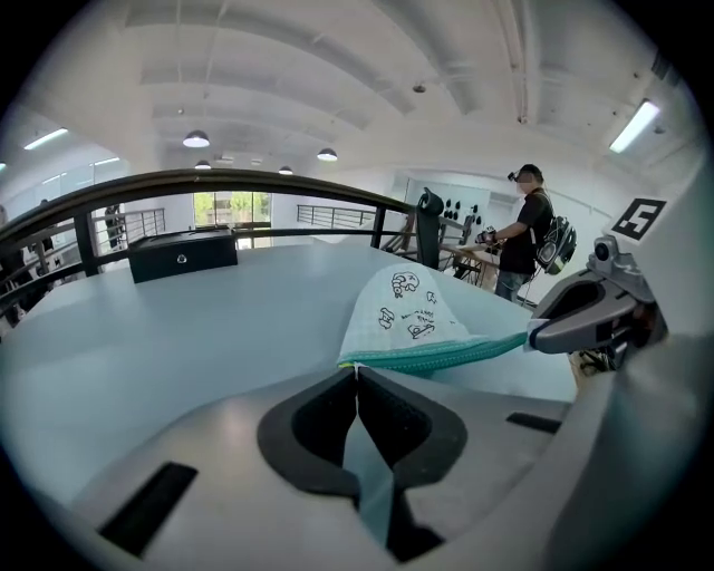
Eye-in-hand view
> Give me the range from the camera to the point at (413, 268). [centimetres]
22.9 centimetres
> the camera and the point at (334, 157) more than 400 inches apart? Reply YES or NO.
NO
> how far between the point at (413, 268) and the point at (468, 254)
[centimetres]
150.0 centimetres
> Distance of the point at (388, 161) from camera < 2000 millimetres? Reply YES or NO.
NO
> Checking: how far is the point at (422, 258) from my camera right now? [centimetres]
107.2 centimetres
